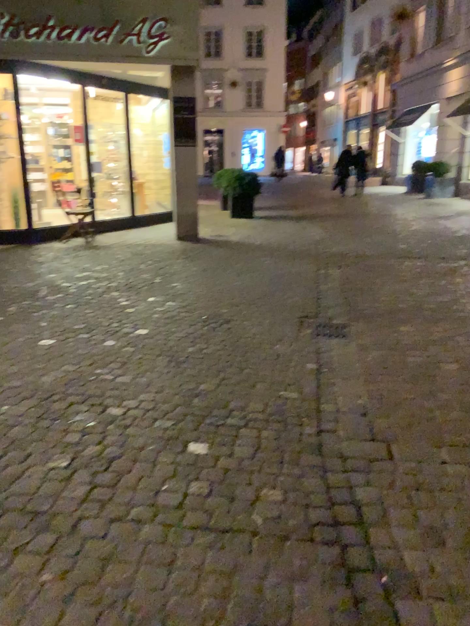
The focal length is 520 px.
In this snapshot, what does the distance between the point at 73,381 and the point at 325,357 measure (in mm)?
1662

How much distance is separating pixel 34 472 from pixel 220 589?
3.25ft

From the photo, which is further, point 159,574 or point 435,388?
point 435,388

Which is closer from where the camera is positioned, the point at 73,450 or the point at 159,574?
the point at 159,574

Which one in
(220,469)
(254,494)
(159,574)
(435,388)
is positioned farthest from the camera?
(435,388)

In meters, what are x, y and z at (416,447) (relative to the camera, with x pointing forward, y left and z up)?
(2.49, -0.87, -0.67)

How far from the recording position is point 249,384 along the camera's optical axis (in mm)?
3156

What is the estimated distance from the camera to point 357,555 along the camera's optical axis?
182cm

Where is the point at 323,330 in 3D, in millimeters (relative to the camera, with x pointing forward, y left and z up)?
(4133, -705, -190)

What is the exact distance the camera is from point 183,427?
2.62 metres

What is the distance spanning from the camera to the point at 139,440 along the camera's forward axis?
2.49 metres

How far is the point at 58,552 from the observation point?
5.82 ft

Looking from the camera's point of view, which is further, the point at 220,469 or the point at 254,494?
the point at 220,469

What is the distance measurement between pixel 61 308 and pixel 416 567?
137 inches

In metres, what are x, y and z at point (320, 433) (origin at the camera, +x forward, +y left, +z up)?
(2.62, -0.44, -0.64)

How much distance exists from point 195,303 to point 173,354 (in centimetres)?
124

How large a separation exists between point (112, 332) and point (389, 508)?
247cm

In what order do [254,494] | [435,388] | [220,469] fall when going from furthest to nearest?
1. [435,388]
2. [220,469]
3. [254,494]

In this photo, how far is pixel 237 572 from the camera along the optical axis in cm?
173

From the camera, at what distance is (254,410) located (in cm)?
283

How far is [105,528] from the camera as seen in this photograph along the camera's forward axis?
190cm

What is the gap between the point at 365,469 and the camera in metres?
2.32

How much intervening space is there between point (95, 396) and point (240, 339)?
130 cm
